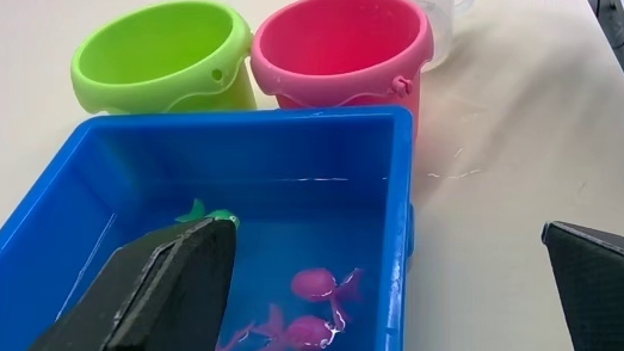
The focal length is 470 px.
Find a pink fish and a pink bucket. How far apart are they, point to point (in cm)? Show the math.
Pink fish: pixel (308, 334), depth ≈ 22.8 cm
Pink bucket: pixel (366, 38), depth ≈ 35.3 cm
Offset in the image plane ≈ 19.2 cm
Depth offset = 35.3 - 22.8 = 12.5 cm
Distance = √(offset in the image plane² + depth offset²) = √(19.2² + 12.5²) = 22.9 cm
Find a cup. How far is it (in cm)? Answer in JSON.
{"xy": [183, 72], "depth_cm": 28.1}
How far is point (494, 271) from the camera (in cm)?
26.5
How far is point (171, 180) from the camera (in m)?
0.304
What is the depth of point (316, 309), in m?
0.242
